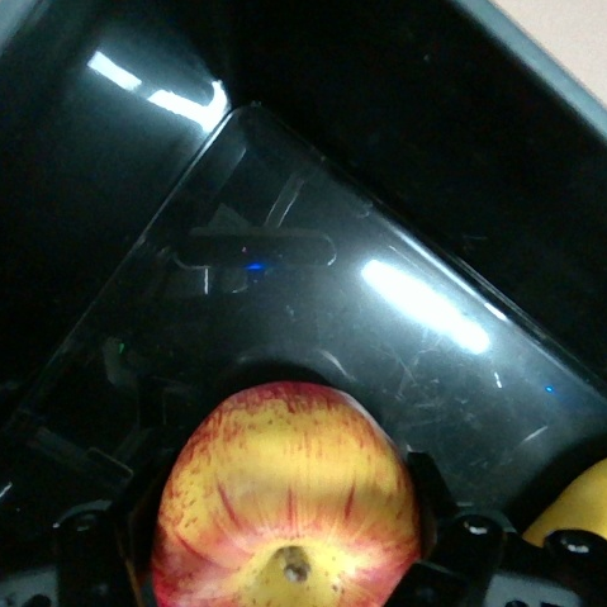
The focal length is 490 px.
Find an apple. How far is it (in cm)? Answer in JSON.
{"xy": [289, 504], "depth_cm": 11.5}
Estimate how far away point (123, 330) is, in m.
0.165
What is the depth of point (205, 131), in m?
0.160
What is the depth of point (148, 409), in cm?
16.9
